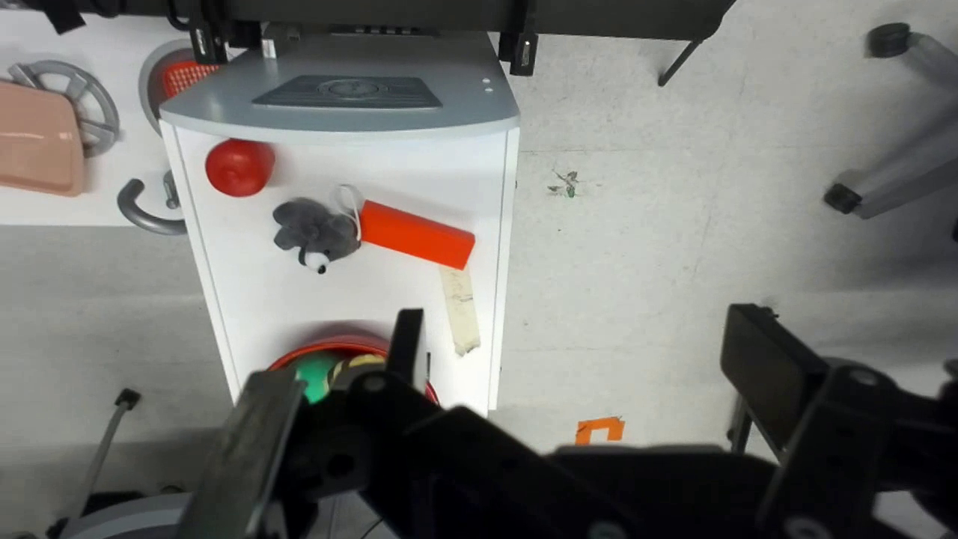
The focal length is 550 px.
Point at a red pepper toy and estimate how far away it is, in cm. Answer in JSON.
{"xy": [240, 168], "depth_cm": 36.3}
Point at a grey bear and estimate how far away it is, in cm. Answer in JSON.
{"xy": [318, 230], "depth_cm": 39.8}
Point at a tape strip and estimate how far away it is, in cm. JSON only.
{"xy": [459, 311], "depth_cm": 47.9}
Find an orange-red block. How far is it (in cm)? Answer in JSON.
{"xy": [417, 233], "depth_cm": 42.4}
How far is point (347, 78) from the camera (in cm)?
46.0
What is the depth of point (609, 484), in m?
0.09
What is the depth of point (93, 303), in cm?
140.6
